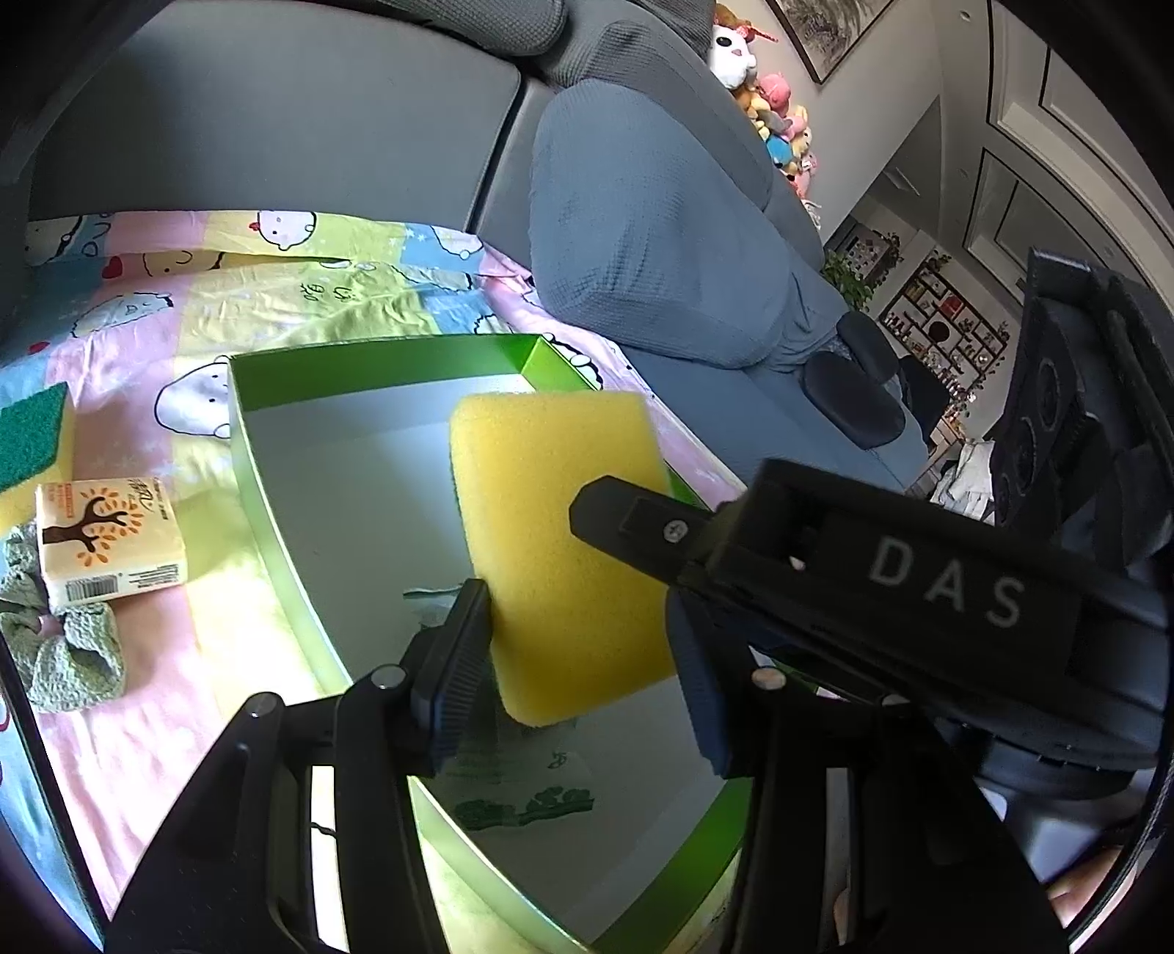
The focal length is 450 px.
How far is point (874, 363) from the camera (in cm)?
126.9
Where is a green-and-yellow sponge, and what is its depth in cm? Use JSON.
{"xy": [580, 641], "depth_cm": 11.4}
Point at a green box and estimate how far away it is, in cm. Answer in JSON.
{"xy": [340, 432], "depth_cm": 22.5}
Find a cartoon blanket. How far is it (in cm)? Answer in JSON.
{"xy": [287, 269], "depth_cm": 34.6}
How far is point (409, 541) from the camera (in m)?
0.215
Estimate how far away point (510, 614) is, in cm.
11.0
